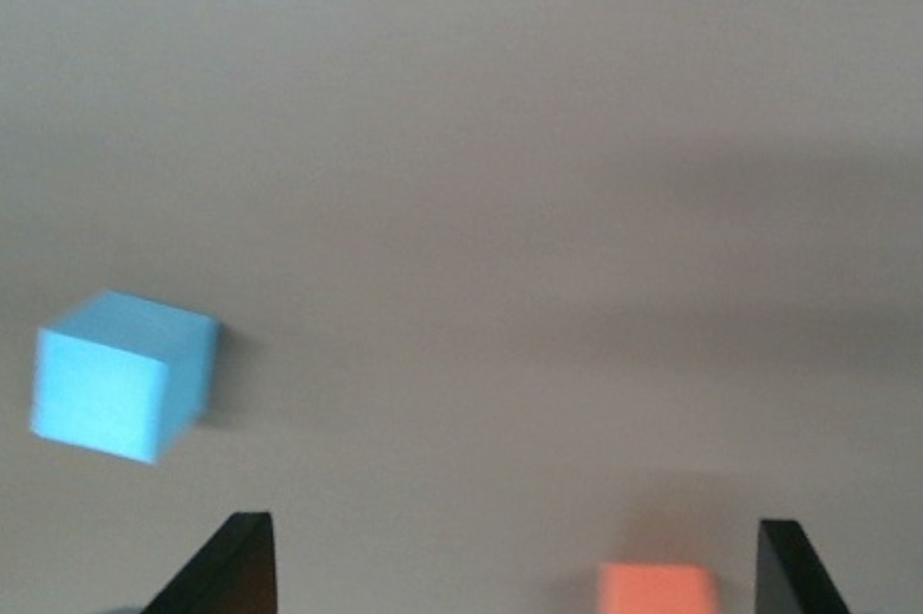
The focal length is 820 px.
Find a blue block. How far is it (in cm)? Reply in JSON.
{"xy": [128, 360], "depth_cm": 40.8}
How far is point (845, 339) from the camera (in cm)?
45.8
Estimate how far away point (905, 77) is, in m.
0.419
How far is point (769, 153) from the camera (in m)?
0.430
